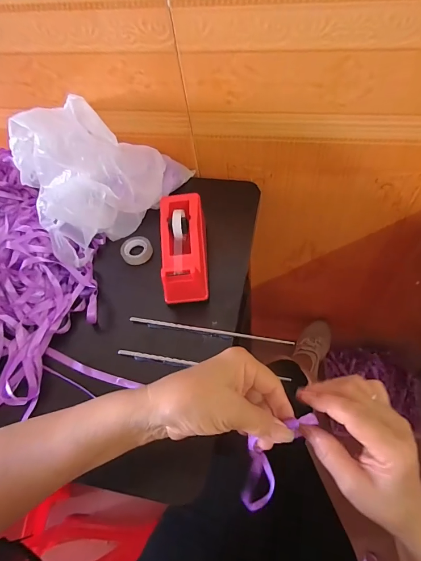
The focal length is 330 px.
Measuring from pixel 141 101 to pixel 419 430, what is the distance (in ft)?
3.541

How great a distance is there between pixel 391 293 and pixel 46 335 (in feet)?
2.718

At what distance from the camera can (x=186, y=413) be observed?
233 mm

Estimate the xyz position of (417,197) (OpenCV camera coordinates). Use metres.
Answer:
(0.372, -0.146, 0.577)

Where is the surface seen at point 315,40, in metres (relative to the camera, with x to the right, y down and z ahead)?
(0.133, -0.297, 0.420)

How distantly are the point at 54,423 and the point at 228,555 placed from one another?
0.352 meters

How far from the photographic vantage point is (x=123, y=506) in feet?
3.433

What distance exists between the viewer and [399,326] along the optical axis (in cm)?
93.9

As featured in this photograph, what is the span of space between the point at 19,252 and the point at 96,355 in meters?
0.181

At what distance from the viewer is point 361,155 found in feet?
1.753

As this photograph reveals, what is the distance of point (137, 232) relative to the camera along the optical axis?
0.545 m

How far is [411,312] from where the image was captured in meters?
0.895

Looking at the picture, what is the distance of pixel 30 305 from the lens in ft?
1.587

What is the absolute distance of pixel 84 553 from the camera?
3.052 feet

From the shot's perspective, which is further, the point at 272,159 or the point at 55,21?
the point at 272,159

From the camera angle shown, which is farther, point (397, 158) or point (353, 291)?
point (353, 291)

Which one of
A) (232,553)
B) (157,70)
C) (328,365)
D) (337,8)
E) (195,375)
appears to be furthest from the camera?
(328,365)

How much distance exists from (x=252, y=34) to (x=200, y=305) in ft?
1.171

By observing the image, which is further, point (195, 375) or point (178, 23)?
point (178, 23)

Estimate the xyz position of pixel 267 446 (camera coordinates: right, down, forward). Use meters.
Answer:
(0.049, 0.140, 0.264)

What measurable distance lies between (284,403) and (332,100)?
43.1 cm

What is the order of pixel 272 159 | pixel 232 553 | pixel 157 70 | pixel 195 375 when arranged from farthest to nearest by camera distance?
pixel 272 159 → pixel 157 70 → pixel 232 553 → pixel 195 375

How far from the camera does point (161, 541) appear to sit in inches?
17.80
